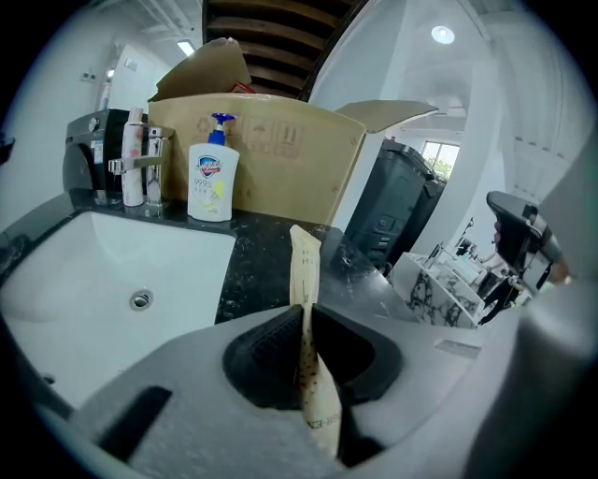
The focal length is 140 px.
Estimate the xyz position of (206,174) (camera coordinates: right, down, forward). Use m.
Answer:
(-0.164, -0.108, 0.202)

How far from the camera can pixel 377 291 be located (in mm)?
221

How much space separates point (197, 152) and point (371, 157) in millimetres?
643

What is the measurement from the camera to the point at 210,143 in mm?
189

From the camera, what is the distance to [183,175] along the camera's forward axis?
255mm

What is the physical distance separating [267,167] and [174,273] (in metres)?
0.26

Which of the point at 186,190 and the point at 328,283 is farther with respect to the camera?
the point at 186,190

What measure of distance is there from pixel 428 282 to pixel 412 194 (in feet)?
2.12

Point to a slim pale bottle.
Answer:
(133, 185)

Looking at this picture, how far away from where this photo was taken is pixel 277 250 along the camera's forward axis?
24.3cm

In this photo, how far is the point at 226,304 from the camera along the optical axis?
0.429 ft

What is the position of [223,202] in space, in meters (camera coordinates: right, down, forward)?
(-0.150, -0.067, 0.243)

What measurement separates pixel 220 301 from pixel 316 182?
0.31 metres

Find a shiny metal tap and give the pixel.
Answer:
(152, 165)

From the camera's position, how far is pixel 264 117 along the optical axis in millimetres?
216

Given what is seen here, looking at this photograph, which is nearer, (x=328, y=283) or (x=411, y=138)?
(x=328, y=283)

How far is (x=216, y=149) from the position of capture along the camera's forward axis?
0.19 metres

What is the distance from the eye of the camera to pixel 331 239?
13.80 inches

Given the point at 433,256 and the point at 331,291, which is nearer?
the point at 331,291
